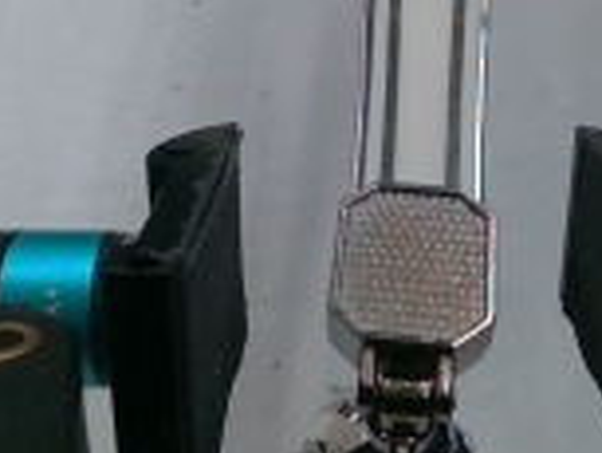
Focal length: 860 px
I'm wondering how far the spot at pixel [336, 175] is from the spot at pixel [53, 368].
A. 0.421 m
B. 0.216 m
B
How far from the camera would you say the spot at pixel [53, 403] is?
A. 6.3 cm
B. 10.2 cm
A
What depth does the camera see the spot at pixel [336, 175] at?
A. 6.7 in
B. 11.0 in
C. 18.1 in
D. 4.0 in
B
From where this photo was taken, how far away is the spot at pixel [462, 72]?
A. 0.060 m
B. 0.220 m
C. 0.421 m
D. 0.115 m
D
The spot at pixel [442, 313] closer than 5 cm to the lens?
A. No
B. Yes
A
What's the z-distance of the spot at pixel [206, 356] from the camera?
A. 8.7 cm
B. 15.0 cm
A
